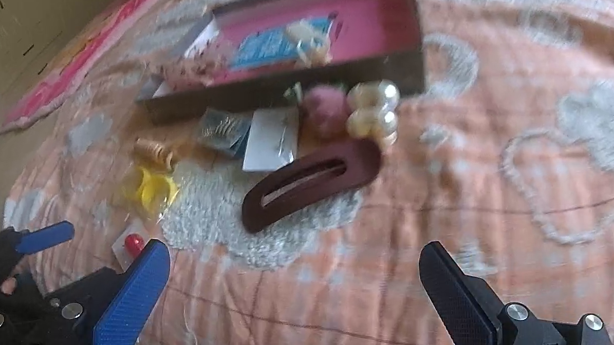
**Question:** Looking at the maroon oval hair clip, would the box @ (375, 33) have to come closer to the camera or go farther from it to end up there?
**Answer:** Closer

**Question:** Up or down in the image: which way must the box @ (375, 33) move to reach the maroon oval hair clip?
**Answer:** Down

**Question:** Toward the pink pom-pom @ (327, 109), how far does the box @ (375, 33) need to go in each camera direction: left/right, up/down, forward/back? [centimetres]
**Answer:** Left by 6.2 cm, then down by 9.6 cm, then back by 8.3 cm

